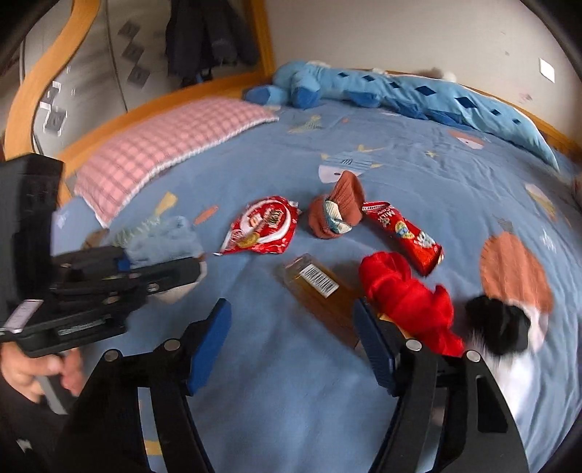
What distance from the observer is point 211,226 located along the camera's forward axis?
294mm

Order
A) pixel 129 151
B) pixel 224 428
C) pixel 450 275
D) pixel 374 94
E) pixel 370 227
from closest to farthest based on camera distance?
pixel 224 428 → pixel 450 275 → pixel 370 227 → pixel 129 151 → pixel 374 94

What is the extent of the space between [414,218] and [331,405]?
23.9cm

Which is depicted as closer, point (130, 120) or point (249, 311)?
point (249, 311)

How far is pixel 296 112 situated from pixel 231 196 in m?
0.638

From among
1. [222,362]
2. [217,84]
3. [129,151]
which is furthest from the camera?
[217,84]

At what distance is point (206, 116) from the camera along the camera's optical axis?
564 millimetres

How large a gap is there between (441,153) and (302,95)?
63.2 centimetres

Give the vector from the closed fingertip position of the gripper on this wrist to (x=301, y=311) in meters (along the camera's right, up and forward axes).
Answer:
(0.008, -0.021, 0.056)

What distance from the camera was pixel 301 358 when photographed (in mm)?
154

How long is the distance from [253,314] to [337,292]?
0.255 feet

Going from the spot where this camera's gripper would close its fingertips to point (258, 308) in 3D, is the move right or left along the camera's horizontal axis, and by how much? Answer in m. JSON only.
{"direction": "left", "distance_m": 0.030}

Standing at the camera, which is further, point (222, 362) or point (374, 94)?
point (374, 94)

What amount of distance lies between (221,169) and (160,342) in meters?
0.360

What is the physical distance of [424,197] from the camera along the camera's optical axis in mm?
293

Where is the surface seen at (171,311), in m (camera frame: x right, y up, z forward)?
(-0.123, -0.070, 0.200)

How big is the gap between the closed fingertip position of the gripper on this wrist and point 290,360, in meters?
0.058

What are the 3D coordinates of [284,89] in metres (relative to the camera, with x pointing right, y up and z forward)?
(-0.029, 0.727, 0.866)

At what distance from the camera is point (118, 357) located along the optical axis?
60 mm

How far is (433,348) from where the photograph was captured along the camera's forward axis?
0.113m

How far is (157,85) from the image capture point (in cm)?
104.7

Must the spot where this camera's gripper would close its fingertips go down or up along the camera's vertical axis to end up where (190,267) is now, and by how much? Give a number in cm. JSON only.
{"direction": "up", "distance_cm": 2.1}

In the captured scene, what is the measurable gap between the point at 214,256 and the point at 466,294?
0.916 ft

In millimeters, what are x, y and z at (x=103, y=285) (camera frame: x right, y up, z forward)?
(-103, -23, 89)

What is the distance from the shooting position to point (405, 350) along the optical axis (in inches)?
2.75

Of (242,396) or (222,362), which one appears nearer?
(242,396)

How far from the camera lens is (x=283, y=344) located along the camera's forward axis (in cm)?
16.5
